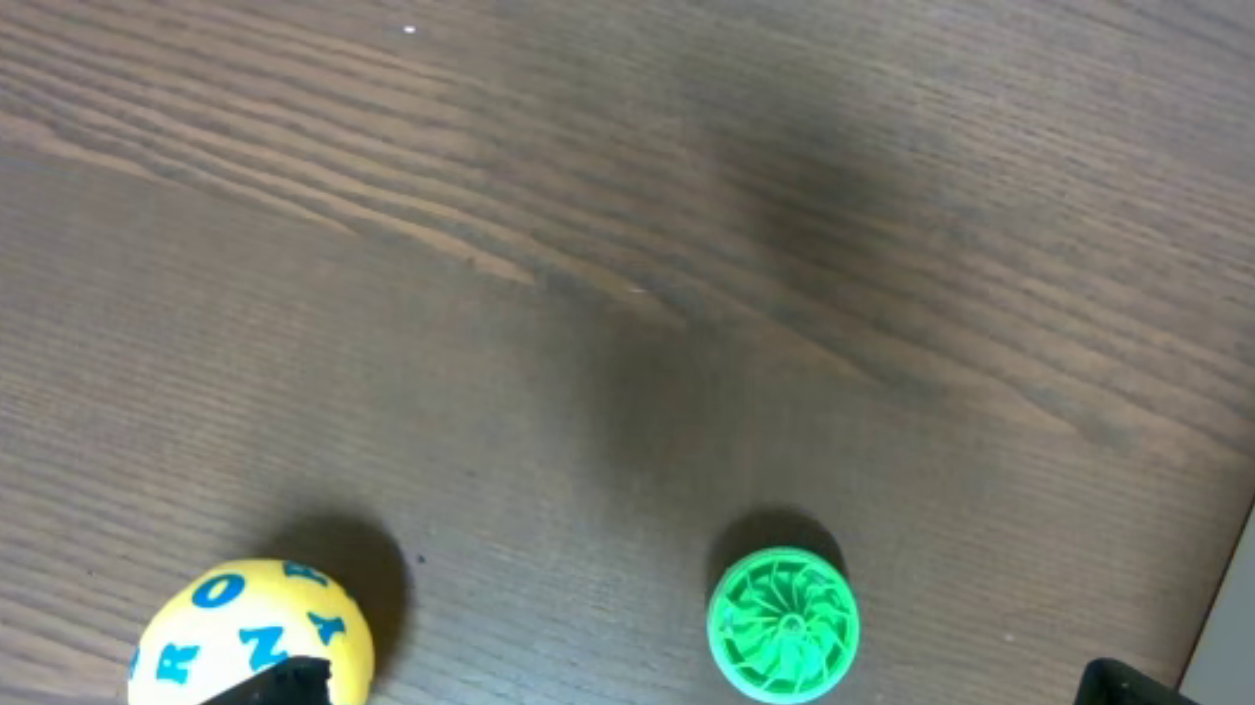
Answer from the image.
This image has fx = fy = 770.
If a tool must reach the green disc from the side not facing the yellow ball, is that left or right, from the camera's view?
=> Right
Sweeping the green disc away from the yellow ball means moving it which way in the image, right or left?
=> Right
